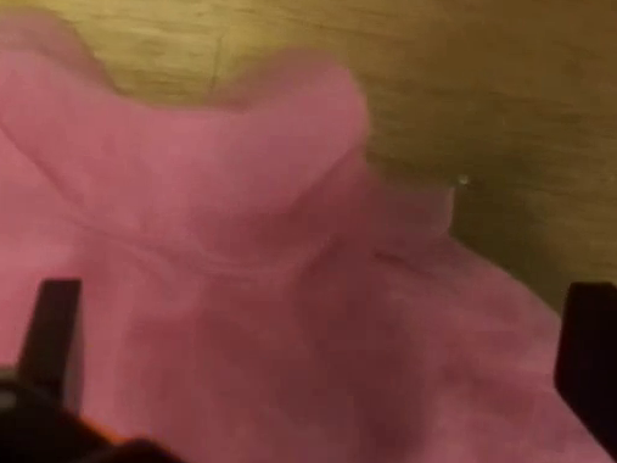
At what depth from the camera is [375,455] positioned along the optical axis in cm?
21.0

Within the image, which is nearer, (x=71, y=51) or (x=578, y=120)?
(x=71, y=51)

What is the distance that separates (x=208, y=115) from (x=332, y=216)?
0.038 m

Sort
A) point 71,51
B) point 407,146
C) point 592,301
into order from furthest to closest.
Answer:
point 407,146 > point 71,51 > point 592,301

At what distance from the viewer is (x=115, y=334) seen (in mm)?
207

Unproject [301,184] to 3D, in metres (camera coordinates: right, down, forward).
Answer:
(-0.002, -0.011, 0.211)

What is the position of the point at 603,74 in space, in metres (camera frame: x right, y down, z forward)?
(0.069, -0.038, 0.229)

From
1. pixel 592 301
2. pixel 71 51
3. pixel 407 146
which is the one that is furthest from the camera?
pixel 407 146

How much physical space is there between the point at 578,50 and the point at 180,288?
11.1 centimetres

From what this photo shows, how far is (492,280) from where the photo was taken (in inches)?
8.69

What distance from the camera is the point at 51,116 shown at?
0.194 m

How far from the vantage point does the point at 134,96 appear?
0.707ft

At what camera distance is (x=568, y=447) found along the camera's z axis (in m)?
0.215

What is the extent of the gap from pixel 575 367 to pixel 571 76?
0.088m

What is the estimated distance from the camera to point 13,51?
0.190 m

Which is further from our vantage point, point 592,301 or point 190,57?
point 190,57

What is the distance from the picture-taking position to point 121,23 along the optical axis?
0.212m

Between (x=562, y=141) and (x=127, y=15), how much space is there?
11.0cm

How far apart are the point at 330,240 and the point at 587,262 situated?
6.6cm

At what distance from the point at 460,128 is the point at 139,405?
0.335 ft

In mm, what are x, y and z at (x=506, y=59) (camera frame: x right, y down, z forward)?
(47, -42, 225)

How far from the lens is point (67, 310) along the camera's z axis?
139 millimetres
